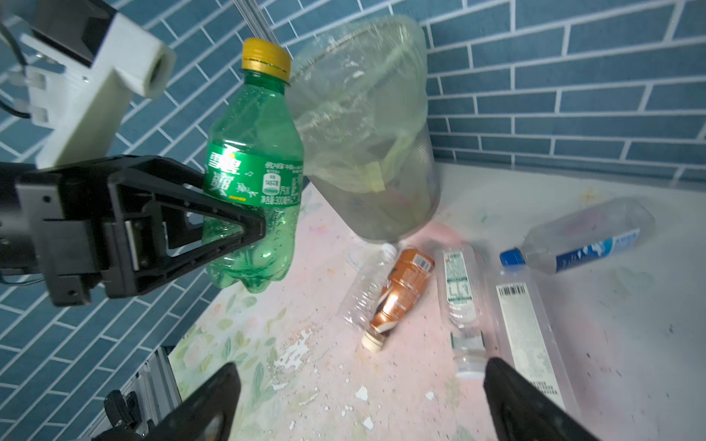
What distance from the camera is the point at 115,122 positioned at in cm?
15.2

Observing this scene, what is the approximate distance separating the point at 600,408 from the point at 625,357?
63mm

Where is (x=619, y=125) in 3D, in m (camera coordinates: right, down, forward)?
(0.377, -0.145, 0.360)

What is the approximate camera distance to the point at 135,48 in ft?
0.428

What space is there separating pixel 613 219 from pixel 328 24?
1.935 ft

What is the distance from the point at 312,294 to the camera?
52.7 centimetres

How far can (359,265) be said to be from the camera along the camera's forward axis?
51.7cm

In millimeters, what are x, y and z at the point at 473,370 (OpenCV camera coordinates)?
(134, 153, 292)

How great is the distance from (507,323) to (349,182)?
264 mm

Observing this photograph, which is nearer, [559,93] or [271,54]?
[271,54]

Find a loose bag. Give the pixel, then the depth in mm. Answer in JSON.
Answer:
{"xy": [344, 114], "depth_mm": 270}

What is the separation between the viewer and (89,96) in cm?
12.7

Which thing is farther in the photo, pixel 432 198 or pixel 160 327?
pixel 160 327

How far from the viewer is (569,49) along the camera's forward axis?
0.330 m

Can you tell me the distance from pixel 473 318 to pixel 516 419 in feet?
0.887

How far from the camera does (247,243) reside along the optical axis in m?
0.170

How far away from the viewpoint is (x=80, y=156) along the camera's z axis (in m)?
0.141

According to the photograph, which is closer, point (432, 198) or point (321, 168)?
point (321, 168)
